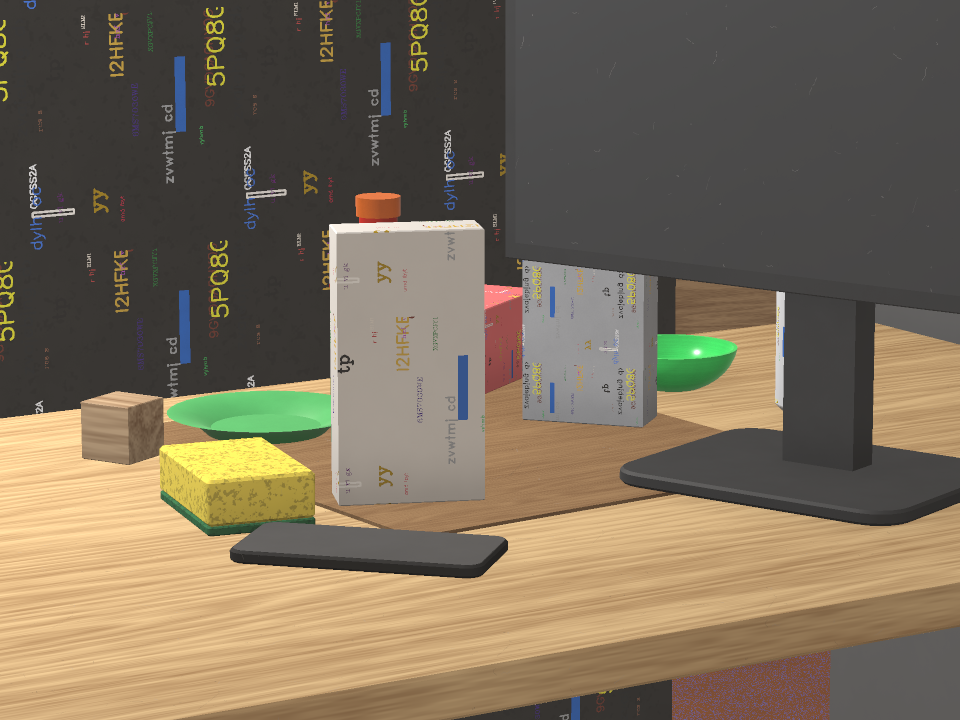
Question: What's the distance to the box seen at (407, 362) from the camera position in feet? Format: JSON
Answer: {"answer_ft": 7.4}

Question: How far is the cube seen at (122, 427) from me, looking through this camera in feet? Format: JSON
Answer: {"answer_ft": 7.8}

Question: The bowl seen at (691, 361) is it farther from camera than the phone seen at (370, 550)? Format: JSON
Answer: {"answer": true}

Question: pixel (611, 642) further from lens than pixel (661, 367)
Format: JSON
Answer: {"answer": false}

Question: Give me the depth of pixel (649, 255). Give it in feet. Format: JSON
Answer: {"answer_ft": 7.8}

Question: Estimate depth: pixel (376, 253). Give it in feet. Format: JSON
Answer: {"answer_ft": 7.3}

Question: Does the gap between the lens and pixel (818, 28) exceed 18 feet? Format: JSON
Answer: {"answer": false}

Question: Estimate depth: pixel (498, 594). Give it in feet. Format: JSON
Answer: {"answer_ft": 6.8}

